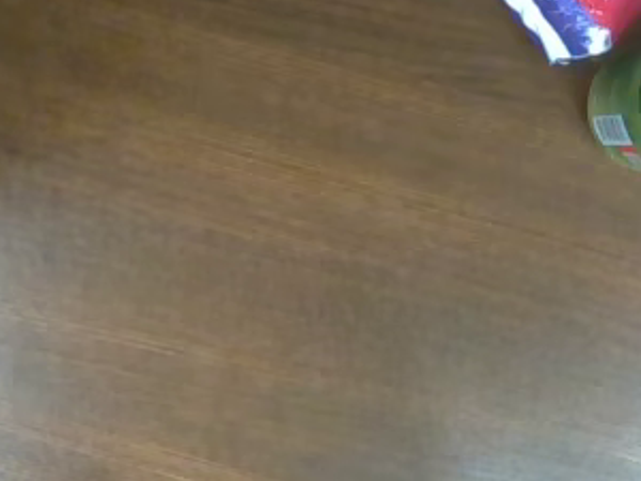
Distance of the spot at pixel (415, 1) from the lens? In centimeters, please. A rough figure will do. 35 centimeters.
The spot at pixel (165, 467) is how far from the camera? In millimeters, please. 372 millimeters.
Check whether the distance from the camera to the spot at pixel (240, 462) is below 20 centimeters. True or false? False.
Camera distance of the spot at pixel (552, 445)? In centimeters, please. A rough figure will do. 38 centimeters.
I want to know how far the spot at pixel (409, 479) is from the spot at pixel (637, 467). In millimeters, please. 126 millimeters.
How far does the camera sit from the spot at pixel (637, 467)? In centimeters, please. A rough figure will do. 38 centimeters.
